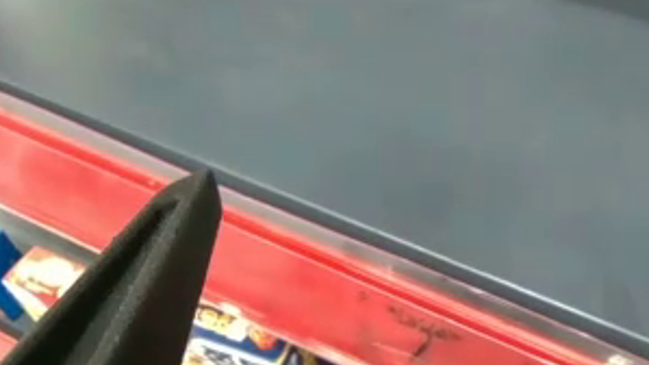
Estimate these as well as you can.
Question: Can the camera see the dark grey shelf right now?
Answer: yes

